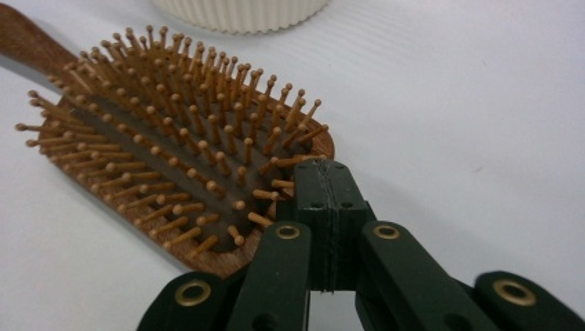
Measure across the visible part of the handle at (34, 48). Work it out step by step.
Physical size ≈ 2.1 cm
Edges: (26, 66), (43, 32)
Size in the image = √((43 - 26)² + (66 - 32)²) = 38 px
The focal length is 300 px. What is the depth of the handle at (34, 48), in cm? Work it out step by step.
Distance = focal length · physical size / size in the image = 300 · 2.1 / 38 = 16.6 cm
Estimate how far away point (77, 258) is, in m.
0.12
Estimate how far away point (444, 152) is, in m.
0.15
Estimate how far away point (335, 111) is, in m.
0.16
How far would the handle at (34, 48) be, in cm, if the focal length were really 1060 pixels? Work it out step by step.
Distance = focal length · physical size / size in the image = 1060 · 2.1 / 38 = 58.6 cm
